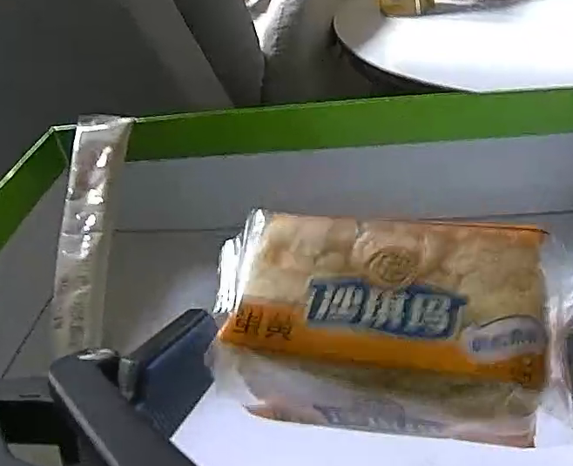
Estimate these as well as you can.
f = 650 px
Question: How much further from the camera does the spot at pixel [485, 197] appear to be than the orange snack packet near [384, 320]? Answer in cm. Just the number.
Answer: 17.7

Question: Give me the depth of the spot at pixel [415, 455]. Answer in cm. Just the number.
Answer: 20.8

Question: the spot at pixel [183, 352] or the spot at pixel [303, 30] nearer to camera
Answer: spot at pixel [183, 352]

Question: So how far is the orange snack packet near [384, 320] from the spot at pixel [551, 395]? Answer in cm. Just the number.
Answer: 3.5

Question: How far is it from the spot at pixel [485, 197] over to the spot at pixel [303, 30]? Answer in cm. Just the number.
Answer: 58.8

Question: What's the z-distance of the spot at pixel [551, 395] from the camera? Answer in cm. Just the number.
Answer: 11.0

Question: what is distance of the spot at pixel [518, 300] to the camera
Answer in cm. Just the number.
Answer: 11.9

